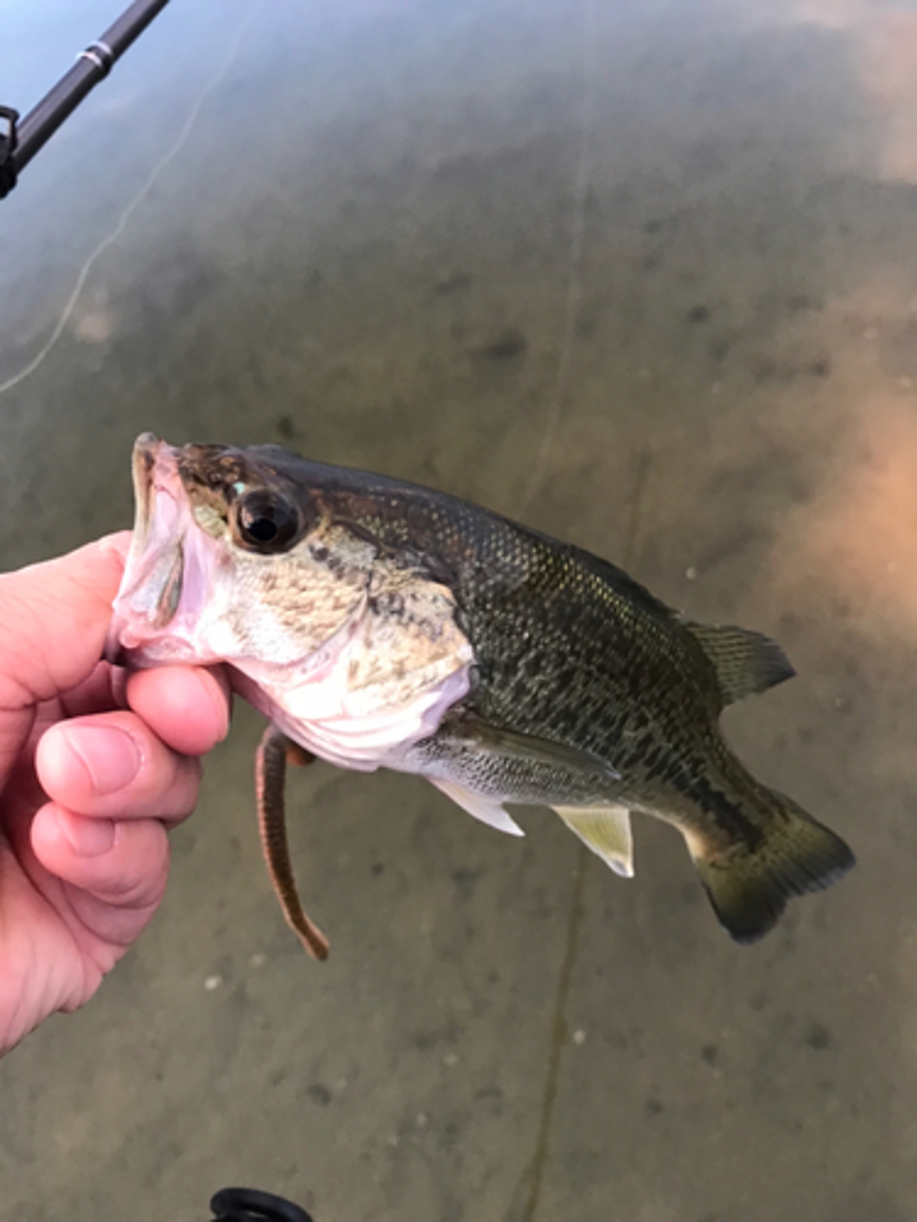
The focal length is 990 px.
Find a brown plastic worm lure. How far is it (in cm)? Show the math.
Position in the image: (277, 832)
Endpoints: (267, 727), (314, 956)
Size in the image = sqrt((314 - 267)^2 + (956 - 727)^2) = 234 px
Physical size: about 4.8 cm
Distance from the camera = focal length * physical size / size in the image = 990 * 4.8 / 234 = 20.3 cm
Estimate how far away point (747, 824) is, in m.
0.22
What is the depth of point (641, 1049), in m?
0.29
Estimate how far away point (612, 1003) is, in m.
0.29
